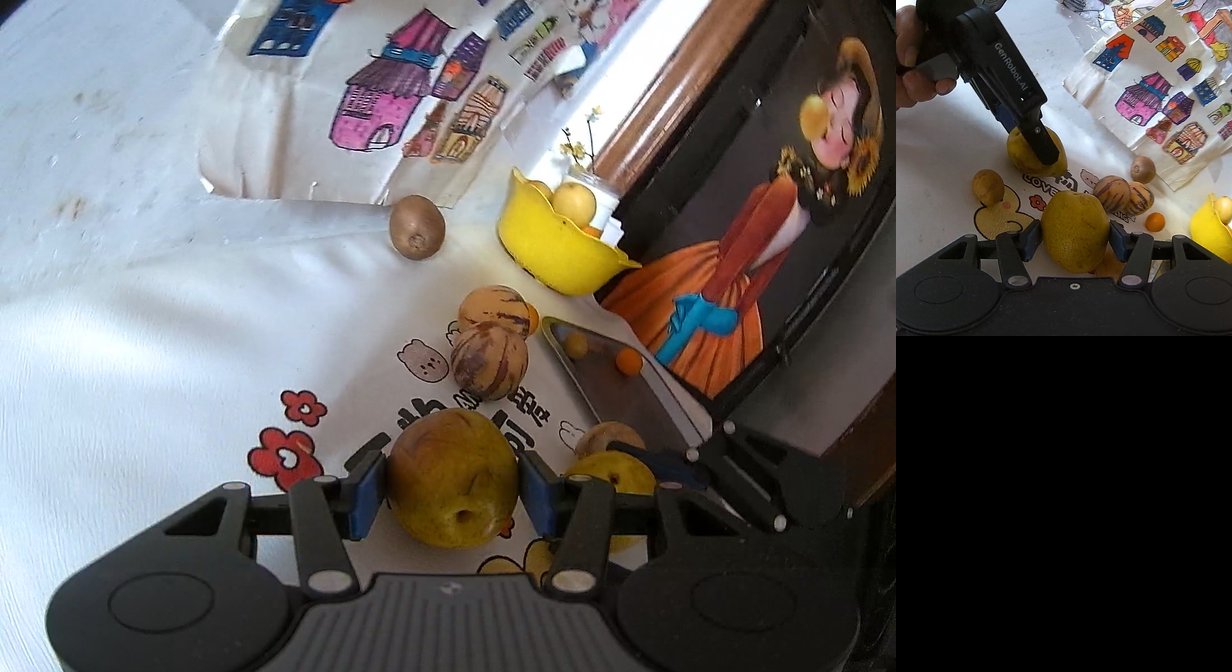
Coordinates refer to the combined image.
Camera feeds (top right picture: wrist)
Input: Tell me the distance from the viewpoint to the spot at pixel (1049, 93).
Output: 34.5 centimetres
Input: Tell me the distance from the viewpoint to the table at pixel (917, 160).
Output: 13.2 centimetres
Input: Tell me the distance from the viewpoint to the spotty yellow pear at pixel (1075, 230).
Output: 11.3 centimetres
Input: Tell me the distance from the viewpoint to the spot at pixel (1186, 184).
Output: 41.8 centimetres
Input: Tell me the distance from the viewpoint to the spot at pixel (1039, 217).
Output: 17.6 centimetres
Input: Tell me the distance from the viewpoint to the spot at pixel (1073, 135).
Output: 33.6 centimetres
